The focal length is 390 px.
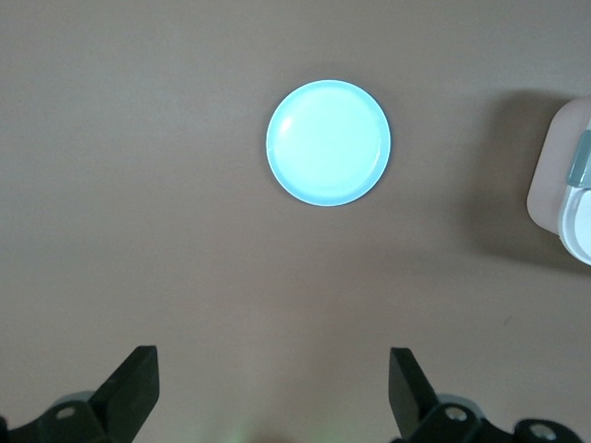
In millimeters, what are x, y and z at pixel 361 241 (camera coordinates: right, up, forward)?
(106, -33, 631)

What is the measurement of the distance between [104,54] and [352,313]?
1.862ft

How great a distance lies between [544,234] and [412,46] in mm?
357

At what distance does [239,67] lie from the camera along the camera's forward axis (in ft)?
1.94

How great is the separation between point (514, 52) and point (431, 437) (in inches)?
24.59

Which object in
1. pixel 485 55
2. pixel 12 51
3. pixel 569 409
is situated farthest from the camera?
pixel 569 409

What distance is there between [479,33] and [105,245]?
671 millimetres

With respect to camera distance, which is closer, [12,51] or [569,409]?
[12,51]

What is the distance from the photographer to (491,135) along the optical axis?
0.59 m

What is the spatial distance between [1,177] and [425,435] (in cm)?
76.9

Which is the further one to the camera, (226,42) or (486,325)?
(486,325)

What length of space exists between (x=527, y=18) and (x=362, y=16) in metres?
0.23

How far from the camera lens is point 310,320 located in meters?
0.66

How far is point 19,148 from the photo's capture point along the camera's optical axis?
63.7 centimetres

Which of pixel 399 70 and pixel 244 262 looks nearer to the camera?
pixel 399 70

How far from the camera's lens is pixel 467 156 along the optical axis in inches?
23.44

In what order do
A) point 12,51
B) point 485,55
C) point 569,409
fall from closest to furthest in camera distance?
point 485,55 → point 12,51 → point 569,409

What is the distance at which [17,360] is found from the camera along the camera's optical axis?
71.3cm

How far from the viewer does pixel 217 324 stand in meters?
0.68

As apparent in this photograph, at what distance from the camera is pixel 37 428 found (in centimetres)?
10.1

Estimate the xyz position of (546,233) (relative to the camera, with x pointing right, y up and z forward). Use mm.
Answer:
(395, -19, 609)

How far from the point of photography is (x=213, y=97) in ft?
1.98

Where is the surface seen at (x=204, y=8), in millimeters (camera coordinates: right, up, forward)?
(-135, 316, 579)
